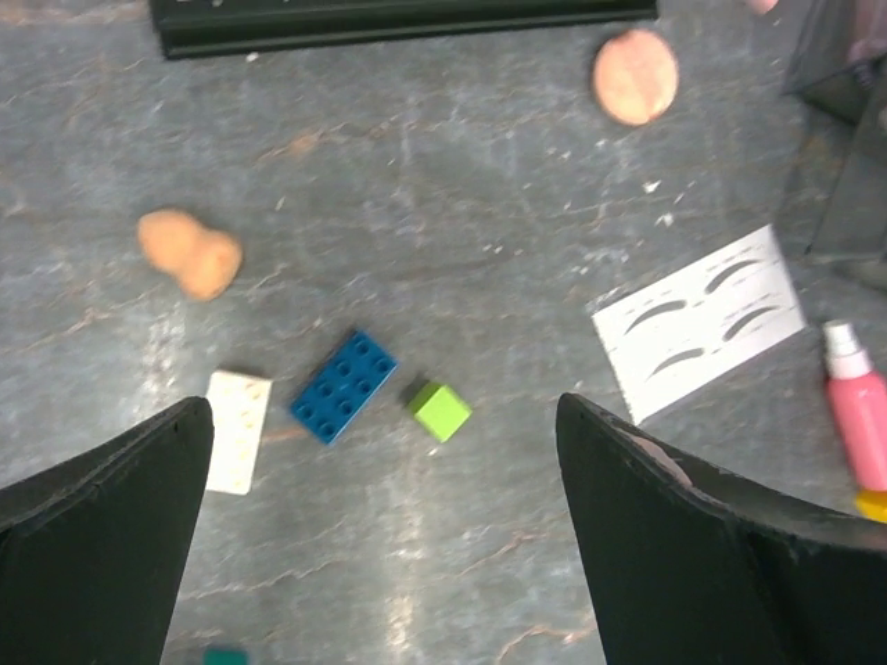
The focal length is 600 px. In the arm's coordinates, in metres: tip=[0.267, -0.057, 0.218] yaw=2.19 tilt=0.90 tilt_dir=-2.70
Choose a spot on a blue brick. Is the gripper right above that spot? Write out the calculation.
Blue brick: pixel (356, 370)
Going straight down, the gripper lands at: (306, 366)
Gap right in the image: about 0.028 m
Gap up in the image: about -0.002 m
Image right, in the arm's axes = (cos(yaw), sin(yaw)) = (cos(2.19), sin(2.19)) = (-0.580, 0.814)
Image up, in the arm's axes = (-sin(yaw), cos(yaw)) = (-0.814, -0.580)
Move = gap right * image right + gap up * image up = 0.028 * (-0.580, 0.814) + (-0.002) * (-0.814, -0.580) = (-0.015, 0.024) m
Target = tip + move = (0.267, -0.057) + (-0.015, 0.024) = (0.252, -0.033) m
Length of the move = sqrt((-0.015)^2 + 0.024^2) = 0.028 m
Lined up (within 0.02 m)? 0.028 >= 0.02, so no
